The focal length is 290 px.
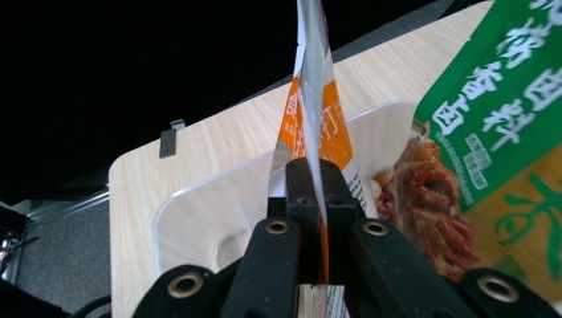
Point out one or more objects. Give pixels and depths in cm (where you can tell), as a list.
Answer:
- green packet (504,119): 15.9 cm
- orange-and-white packet (312,119)

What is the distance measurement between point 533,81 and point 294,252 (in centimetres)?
16.6

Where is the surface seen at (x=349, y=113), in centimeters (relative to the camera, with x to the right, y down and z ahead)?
(8.5, -5.7, 35.7)

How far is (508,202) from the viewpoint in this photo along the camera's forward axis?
14.5 centimetres

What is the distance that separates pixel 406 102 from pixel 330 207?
193mm

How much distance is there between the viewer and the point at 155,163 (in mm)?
372

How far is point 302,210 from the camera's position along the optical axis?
7.7 cm

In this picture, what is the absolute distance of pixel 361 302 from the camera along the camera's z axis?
2.63 inches

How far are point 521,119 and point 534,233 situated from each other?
5.8 centimetres

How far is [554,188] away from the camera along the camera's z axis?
127 millimetres

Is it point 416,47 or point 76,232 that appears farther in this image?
point 76,232

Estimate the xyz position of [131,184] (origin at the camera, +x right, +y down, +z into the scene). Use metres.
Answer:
(-0.187, 0.033, 0.361)

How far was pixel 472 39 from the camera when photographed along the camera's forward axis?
0.630 feet

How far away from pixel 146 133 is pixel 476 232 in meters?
0.966

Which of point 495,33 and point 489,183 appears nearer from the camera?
point 489,183

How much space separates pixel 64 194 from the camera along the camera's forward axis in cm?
112.4

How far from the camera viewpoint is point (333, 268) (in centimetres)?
7.7

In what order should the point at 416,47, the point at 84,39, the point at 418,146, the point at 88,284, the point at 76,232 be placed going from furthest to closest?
the point at 76,232 → the point at 88,284 → the point at 84,39 → the point at 416,47 → the point at 418,146
